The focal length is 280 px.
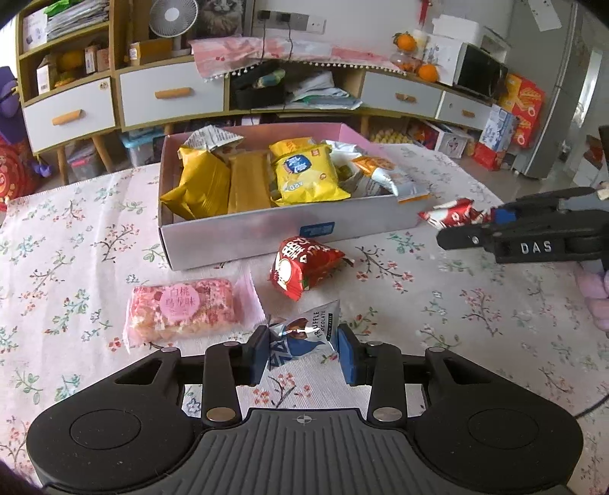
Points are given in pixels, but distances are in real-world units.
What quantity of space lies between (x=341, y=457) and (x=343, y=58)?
1.169m

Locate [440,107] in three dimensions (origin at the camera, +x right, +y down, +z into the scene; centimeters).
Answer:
(67.6, -77.2, 115.1)

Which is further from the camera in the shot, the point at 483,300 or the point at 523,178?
the point at 523,178

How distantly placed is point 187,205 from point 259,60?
855mm

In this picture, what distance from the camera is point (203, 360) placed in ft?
0.296

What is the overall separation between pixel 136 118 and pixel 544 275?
43.82 inches

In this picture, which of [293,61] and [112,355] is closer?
[112,355]

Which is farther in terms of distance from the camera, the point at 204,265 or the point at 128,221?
the point at 128,221

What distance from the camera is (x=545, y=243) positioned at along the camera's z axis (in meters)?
0.116

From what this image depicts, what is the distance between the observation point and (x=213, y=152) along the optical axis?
0.283 m

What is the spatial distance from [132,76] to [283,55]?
1.685ft

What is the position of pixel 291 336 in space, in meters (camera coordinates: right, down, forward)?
(-0.007, 0.036, 0.136)

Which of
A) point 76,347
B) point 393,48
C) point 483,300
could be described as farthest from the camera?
point 393,48

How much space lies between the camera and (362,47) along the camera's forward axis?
105.7cm

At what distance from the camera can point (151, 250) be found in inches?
9.01

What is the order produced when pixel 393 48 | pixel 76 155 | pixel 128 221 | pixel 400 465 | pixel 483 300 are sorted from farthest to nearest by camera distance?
1. pixel 393 48
2. pixel 76 155
3. pixel 128 221
4. pixel 483 300
5. pixel 400 465

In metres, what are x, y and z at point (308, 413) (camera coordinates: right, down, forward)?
(0.001, 0.036, 0.061)

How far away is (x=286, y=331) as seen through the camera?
0.450 feet

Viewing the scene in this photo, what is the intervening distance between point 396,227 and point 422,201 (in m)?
0.038

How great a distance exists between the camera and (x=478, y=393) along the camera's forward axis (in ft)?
0.198

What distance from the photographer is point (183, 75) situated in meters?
0.711

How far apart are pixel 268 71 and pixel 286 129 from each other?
65.8 centimetres

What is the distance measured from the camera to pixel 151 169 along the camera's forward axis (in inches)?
12.77
